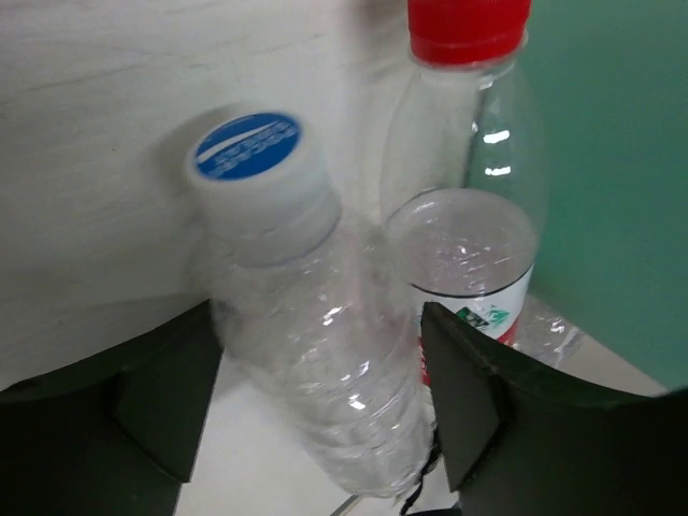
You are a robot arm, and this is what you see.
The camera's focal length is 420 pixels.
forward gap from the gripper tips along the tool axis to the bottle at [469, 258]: 1.0 inches
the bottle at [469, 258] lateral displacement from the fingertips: 2.3 inches right
